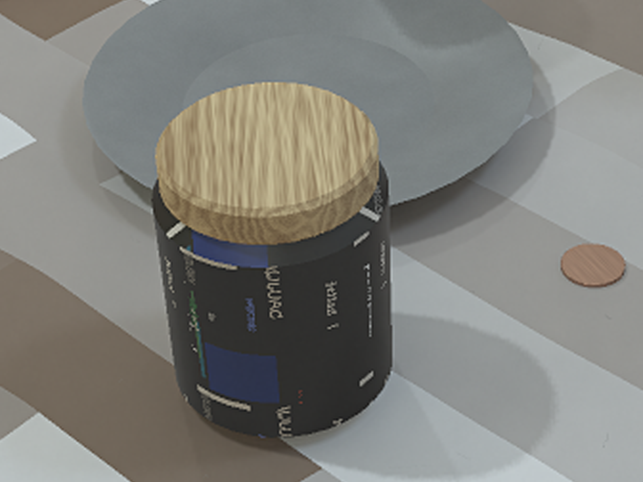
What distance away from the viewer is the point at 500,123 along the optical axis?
0.726 metres

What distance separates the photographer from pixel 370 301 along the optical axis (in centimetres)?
58.7

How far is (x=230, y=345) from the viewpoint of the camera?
22.88 inches

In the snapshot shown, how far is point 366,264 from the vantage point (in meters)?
0.576

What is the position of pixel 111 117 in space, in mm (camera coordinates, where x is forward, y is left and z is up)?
(743, 89, 52)

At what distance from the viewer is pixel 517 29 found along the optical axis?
0.808m

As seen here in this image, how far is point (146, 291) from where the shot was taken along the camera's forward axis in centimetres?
67.8

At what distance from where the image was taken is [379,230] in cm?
57.6

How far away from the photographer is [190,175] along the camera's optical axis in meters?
0.562

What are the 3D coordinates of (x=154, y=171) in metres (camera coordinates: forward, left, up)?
(0.712, 0.068, 0.028)

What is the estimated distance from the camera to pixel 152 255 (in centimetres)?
69.5
